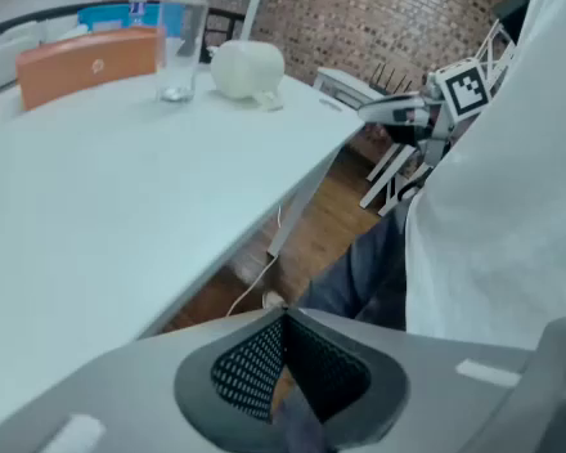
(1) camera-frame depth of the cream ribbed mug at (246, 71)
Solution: About 10.3in.
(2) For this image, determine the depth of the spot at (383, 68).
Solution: About 54.2in.
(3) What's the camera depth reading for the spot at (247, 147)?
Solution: About 8.4in.
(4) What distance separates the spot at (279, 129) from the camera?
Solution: About 10.5in.
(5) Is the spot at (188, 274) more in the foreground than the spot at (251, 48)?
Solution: Yes.
